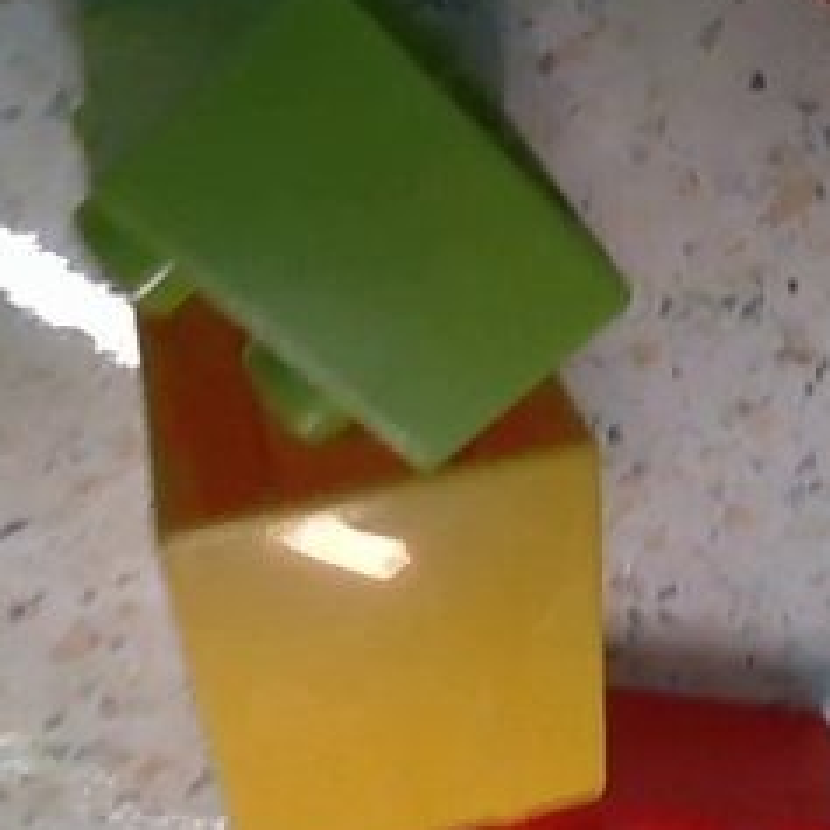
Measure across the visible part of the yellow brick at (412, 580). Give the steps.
True size ≈ 3.2 cm
Edge pixels: (168, 601), (601, 564)
Size in the image = √((601 − 168)² + (601 − 564)²) = 435 px
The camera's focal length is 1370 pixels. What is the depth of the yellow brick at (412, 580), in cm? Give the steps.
Depth = focal length × true size ÷ size in the image = 1370 × 3.2 ÷ 435 = 10.1 cm
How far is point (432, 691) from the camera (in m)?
0.104
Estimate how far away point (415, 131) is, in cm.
8.0
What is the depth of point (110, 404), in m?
0.123
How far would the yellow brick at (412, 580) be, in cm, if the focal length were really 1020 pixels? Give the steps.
Depth = focal length × true size ÷ size in the image = 1020 × 3.2 ÷ 435 = 7.5 cm
